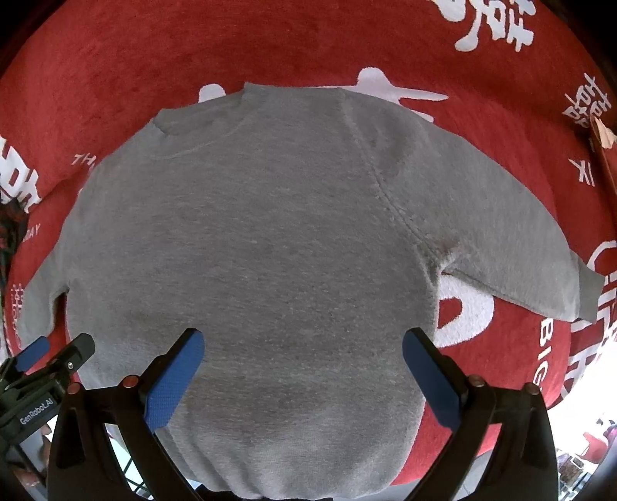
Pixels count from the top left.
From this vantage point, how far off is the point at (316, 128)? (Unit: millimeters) 205 mm.
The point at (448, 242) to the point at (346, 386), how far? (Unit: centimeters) 14.9 cm.
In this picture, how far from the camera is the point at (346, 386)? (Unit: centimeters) 16.0 cm.
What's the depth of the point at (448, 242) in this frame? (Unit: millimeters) 183 mm.
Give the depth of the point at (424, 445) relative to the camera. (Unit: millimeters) 173 mm.
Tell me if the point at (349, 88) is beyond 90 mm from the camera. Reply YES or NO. YES.
